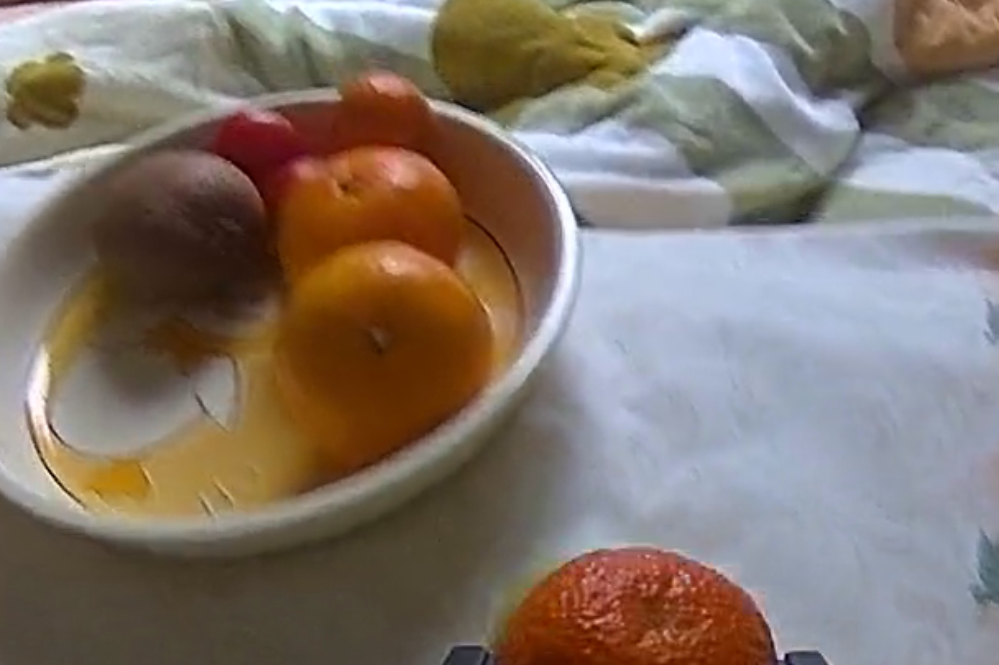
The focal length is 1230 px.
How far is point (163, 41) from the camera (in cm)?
81.3
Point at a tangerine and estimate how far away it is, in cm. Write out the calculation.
Pixel: (386, 339)
Edge pixels: (284, 406), (467, 284)
Apparent size = √((467 - 284)² + (406 - 284)²) = 220 px
True size ≈ 5.8 cm
Distance from the camera = focal length · true size / apparent size = 1230 · 5.8 / 220 = 32.4 cm
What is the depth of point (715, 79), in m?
0.70
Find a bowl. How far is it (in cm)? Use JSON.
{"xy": [506, 191], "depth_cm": 39.0}
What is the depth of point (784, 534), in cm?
32.1
